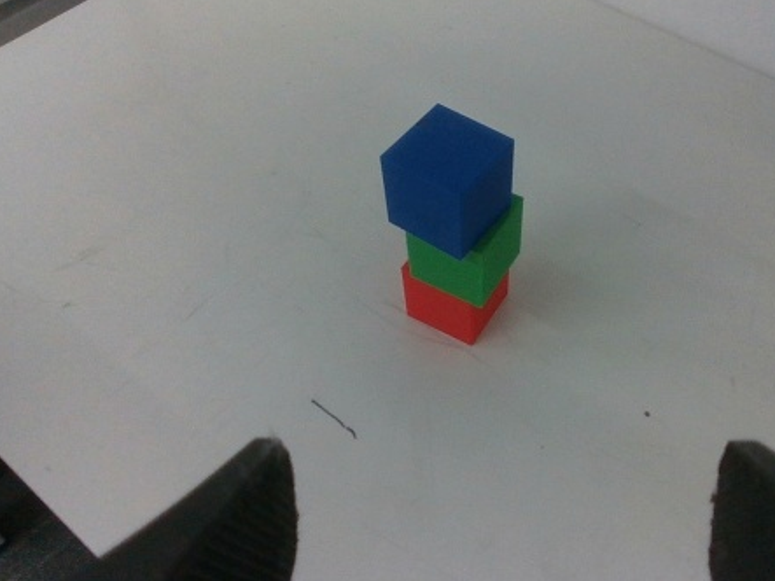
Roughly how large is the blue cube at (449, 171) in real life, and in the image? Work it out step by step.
Real size ≈ 6.7 cm
Endpoints: (418, 234), (474, 121)
Size in the image = sqrt((474 - 418)^2 + (234 - 121)^2) = 126 px
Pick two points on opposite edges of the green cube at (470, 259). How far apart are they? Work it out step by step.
Real size ≈ 6.5 cm
Endpoints: (419, 278), (521, 241)
Size in the image = sqrt((521 - 419)^2 + (278 - 241)^2) = 109 px
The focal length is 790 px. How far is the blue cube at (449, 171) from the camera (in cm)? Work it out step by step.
Depth = focal length * real size / size in the image = 790 * 6.7 / 126 = 42.0 cm
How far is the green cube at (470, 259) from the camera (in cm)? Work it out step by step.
Depth = focal length * real size / size in the image = 790 * 6.5 / 109 = 47.1 cm
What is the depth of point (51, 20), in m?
0.726
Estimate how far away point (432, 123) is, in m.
0.419
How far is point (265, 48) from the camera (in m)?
0.698
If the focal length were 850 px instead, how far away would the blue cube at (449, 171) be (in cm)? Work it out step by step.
Depth = focal length * real size / size in the image = 850 * 6.7 / 126 = 45.2 cm
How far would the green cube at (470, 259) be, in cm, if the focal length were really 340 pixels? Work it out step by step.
Depth = focal length * real size / size in the image = 340 * 6.5 / 109 = 20.3 cm
